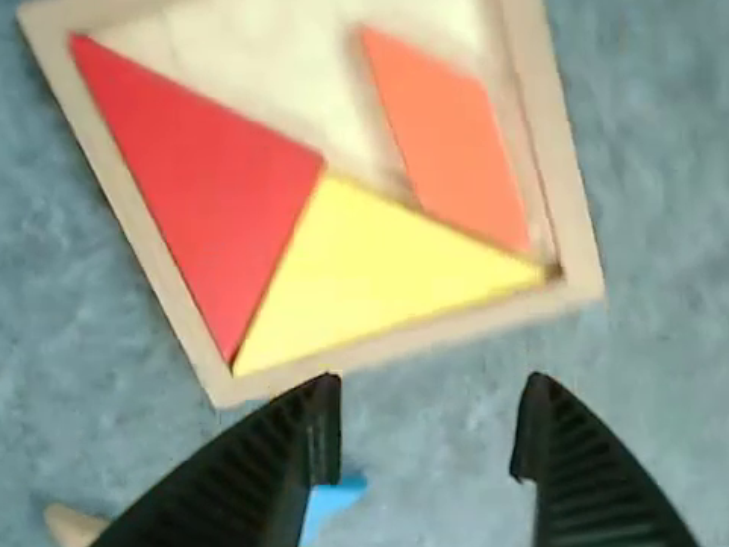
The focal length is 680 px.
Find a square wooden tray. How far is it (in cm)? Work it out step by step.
Location: (529, 100)
Edge pixels: (109, 203), (557, 74)
Size in pixels = sqrt((557 - 109)**2 + (203 - 74)**2) = 466 px
True size ~ 12.2 cm
Distance = focal length * true size / size in pixels = 680 * 12.2 / 466 = 17.8 cm
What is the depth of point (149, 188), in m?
0.180
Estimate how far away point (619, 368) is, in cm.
21.3
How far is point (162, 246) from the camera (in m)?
0.187
